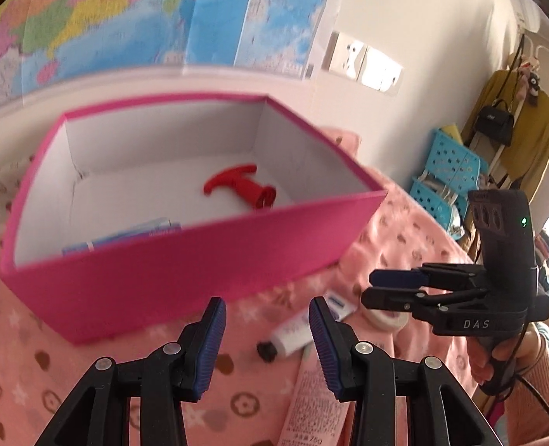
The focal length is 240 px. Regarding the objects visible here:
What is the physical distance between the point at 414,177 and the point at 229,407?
0.963 m

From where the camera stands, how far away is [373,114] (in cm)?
51.1

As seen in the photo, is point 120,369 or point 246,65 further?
point 246,65

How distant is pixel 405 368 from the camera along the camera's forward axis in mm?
65

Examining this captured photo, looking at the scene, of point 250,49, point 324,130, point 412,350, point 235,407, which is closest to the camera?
point 235,407

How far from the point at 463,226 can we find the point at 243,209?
3.441 feet

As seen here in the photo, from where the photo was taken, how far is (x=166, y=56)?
243mm

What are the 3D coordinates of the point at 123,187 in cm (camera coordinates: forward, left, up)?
(26.3, 19.4, 5.0)

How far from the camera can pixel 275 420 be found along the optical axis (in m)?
0.131

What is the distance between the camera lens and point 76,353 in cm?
11.9

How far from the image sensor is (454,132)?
0.632 meters

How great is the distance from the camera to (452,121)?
71.9 centimetres

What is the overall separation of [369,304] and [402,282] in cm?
5.7

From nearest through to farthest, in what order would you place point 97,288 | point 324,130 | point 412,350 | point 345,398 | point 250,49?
point 345,398, point 97,288, point 412,350, point 250,49, point 324,130

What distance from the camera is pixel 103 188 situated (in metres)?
0.252

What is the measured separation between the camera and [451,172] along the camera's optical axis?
0.678m

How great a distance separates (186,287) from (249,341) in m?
0.073

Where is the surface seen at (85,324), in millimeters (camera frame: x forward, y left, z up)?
(116, 131, -67)

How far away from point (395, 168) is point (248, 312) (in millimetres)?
742

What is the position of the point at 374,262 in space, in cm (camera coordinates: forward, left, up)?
(27.2, -12.2, -4.7)

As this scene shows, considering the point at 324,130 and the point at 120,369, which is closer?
the point at 120,369

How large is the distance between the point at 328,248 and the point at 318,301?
11.6 centimetres
